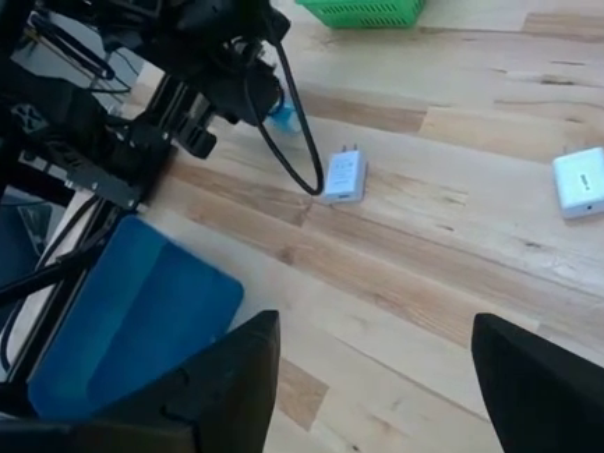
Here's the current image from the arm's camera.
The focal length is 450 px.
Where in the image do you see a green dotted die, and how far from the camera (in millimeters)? I can't find the green dotted die in this picture.
